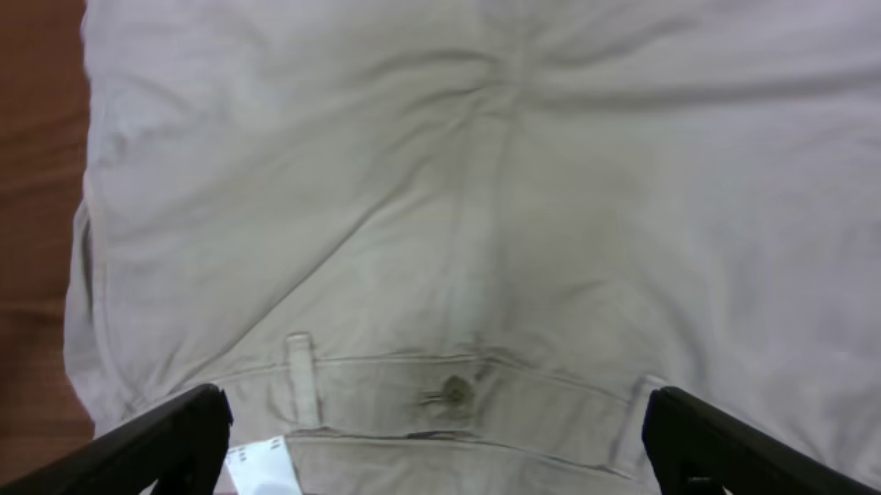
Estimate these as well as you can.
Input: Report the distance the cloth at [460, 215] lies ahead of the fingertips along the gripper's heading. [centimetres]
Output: Something like 17.4 cm.
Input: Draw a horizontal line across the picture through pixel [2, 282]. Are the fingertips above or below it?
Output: The fingertips appear below pixel [2, 282] in the picture.
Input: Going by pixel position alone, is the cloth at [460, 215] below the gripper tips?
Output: No.
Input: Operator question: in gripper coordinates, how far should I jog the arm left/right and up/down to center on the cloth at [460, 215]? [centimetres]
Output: The sideways and vertical offset from the gripper's axis to the cloth at [460, 215] is 1.3 cm right and 2.1 cm down.
